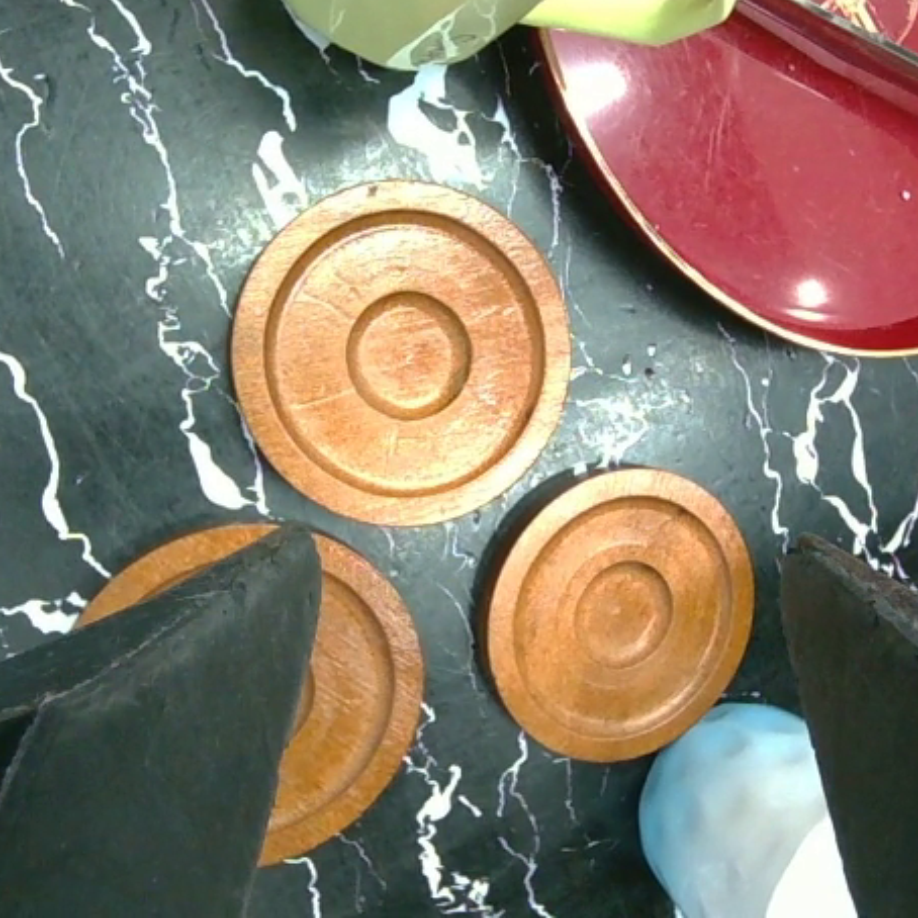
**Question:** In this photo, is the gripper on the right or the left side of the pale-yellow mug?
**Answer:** right

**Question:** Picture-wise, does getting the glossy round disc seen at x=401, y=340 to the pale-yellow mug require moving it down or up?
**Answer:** up

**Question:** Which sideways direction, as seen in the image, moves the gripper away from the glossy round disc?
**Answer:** right

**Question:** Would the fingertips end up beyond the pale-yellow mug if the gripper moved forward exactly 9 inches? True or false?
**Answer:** true

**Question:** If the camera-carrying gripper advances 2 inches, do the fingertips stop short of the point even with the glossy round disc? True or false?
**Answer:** true

